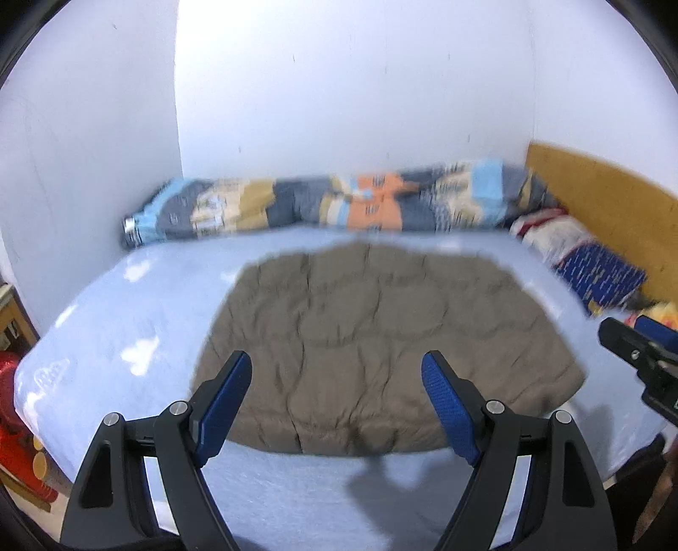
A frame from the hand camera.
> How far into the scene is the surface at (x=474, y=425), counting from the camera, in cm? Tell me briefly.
Relative to the camera, the surface at (x=474, y=425) sits at a depth of 6.1cm.
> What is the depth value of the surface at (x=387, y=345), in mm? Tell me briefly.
The distance from the camera to the surface at (x=387, y=345) is 282mm.
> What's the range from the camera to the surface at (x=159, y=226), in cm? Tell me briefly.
Looking through the camera, the surface at (x=159, y=226) is about 74.8cm away.
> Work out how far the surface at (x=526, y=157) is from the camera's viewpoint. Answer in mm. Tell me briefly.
From where the picture was taken, the surface at (x=526, y=157) is about 1052mm away.
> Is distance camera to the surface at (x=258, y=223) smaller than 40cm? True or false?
False.
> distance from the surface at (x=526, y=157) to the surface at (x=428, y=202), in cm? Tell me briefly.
The vector from the surface at (x=526, y=157) to the surface at (x=428, y=202) has a length of 92.4cm.
